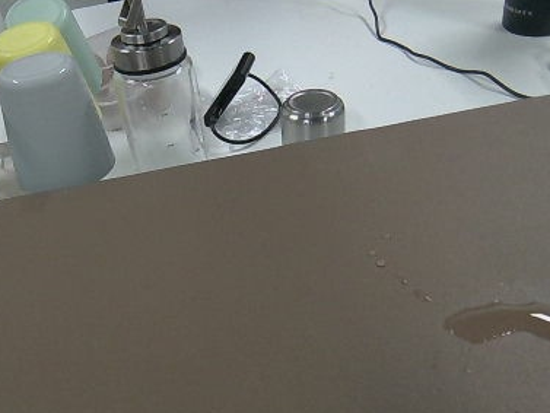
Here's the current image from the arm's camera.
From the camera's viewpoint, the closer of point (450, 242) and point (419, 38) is point (450, 242).
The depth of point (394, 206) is 39.3 centimetres.
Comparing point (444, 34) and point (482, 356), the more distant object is point (444, 34).
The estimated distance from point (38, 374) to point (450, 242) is 21.8 centimetres.
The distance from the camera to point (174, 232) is 38.8 centimetres.
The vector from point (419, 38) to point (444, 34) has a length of 3.0 centimetres.
